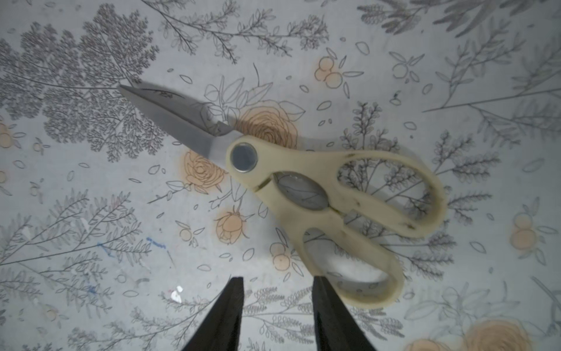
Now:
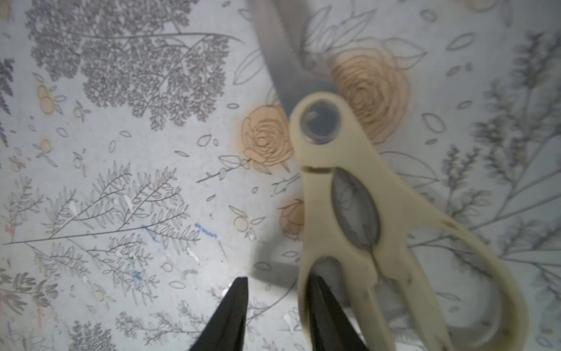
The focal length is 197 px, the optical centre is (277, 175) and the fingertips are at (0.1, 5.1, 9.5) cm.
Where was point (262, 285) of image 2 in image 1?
[204, 283]
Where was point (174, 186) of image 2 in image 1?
[128, 207]
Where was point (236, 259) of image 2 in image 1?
[182, 265]
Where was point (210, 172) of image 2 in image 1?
[159, 195]
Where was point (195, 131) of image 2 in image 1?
[146, 162]
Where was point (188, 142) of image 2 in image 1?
[140, 171]
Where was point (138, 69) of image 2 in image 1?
[97, 113]
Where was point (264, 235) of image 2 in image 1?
[204, 242]
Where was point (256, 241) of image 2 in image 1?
[198, 248]
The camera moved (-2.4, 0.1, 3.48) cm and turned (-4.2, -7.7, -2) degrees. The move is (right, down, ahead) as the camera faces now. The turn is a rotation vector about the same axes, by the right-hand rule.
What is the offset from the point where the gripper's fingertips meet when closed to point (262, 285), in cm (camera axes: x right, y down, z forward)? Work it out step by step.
Same point in image 1: (204, 283)
Lens distortion: small
Without the rotation = (204, 283) rotated by (4.2, 7.7, 2) degrees = (232, 259)
Shift in x = 232 - 262 = -30 px
Pixels from centre = 232 - 277 = -45 px
Depth = (focal length * move right - pixels from centre * move ahead) / shift = (197 * (-2.4) - (-45) * 3.48) / (-30) = (-472.8 - (-156.6)) / (-30) = -316.2 / (-30) = 10.5 cm
Right of the camera: about -0.8 cm
Down from the camera: about 5.5 cm
Offset = (right, down, depth) - fingertips = (-0.8, 5.5, 10.5) - (0.1, 5.1, 9.5) = (-0.9, 0.4, 1.0) cm
Between the fingers? maybe
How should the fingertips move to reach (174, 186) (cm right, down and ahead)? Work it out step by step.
Same point in image 1: (128, 207)
Lens distortion: small
Without the rotation = (128, 207) rotated by (4.2, 7.7, 2) degrees = (166, 186)
Shift in x = 166 - 174 = -8 px, too small to triangulate
Estimated depth: about 10.7 cm
Right of the camera = (x - centre x) * depth / focal length = (174 - 277) * 10.7 / 197 = -5.6 cm
Down from the camera = (y - centre y) * depth / focal length = (186 - 175) * 10.7 / 197 = 0.6 cm
Offset = (right, down, depth) - fingertips = (-5.6, 0.6, 10.7) - (0.1, 5.1, 9.5) = (-5.7, -4.5, 1.2) cm
Between the fingers? no
